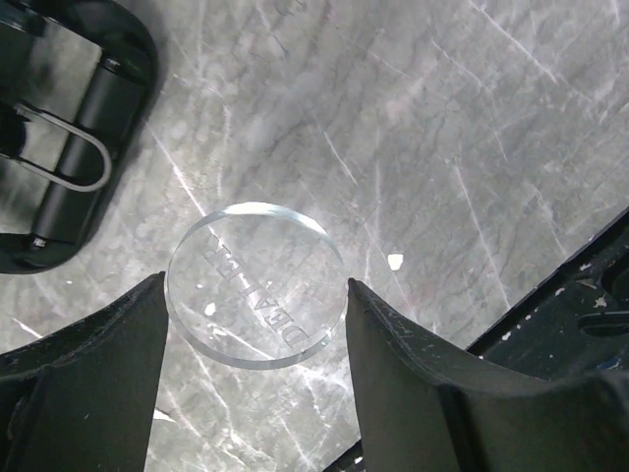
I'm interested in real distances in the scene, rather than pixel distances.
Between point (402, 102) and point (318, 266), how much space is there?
0.305 feet

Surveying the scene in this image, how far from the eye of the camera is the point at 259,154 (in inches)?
8.45

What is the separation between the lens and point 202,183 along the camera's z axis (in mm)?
217

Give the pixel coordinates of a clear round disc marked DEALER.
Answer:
(256,295)

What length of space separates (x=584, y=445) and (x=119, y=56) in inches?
7.70

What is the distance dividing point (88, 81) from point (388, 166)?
0.483ft

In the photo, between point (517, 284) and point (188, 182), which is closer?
point (188, 182)

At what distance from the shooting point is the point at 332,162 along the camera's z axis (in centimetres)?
21.9

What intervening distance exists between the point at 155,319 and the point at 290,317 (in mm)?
126

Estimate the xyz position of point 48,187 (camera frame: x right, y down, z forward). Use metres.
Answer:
(-0.126, -0.023, 0.190)

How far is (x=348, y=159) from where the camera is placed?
0.22 metres

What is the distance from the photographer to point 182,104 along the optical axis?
0.20 meters

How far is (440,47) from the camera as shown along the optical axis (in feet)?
0.67

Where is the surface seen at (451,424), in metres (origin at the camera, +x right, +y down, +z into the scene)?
(0.020, 0.027, 0.063)

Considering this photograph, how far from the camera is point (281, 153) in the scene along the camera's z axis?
21.5 centimetres

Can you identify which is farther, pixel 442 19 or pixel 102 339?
pixel 442 19

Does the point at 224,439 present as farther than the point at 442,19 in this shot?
Yes

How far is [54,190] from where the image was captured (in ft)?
0.62
